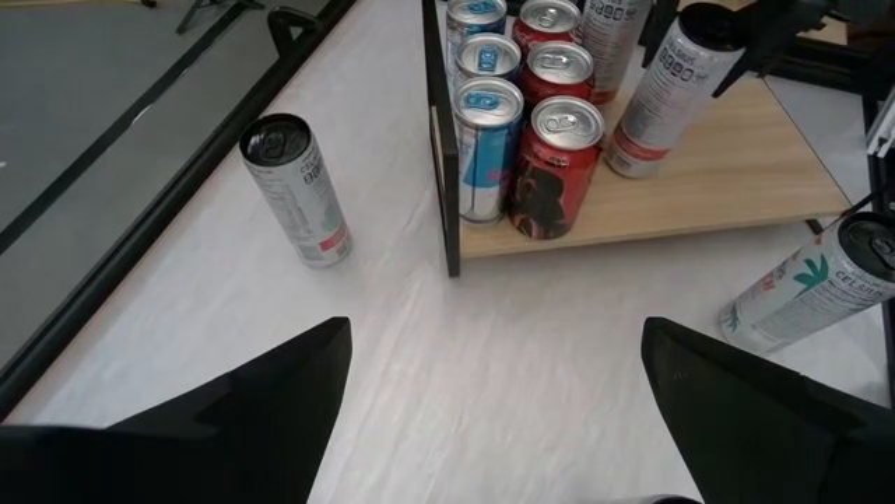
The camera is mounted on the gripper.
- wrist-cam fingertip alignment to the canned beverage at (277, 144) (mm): left: 141, then up: 18
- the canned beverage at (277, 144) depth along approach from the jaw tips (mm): 249
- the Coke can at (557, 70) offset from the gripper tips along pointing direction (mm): 293
